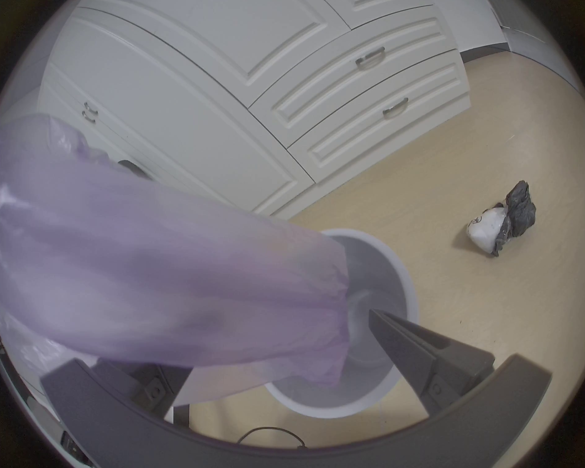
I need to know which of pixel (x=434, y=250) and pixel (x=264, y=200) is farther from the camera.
Pixel (x=264, y=200).
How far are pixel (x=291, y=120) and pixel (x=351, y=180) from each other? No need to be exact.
0.33 m.
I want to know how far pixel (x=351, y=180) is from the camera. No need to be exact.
0.62 m.
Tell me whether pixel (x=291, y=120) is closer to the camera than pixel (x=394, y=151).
Yes.
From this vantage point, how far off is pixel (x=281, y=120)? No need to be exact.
0.44 m.
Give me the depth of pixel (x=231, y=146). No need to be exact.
0.49 m.
